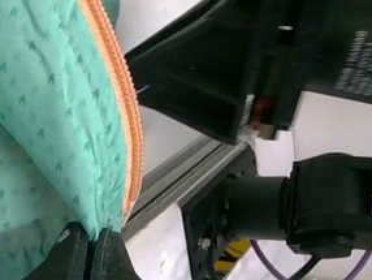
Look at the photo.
lens-to-orange zipper tape at pixel column 93, row 20 distance (cm): 13.1
the surface at column 268, row 58 vs the surface at column 108, row 253 closest: surface at column 108, row 253
deeper object, the surface at column 205, row 34 vs the surface at column 16, row 182: surface at column 205, row 34
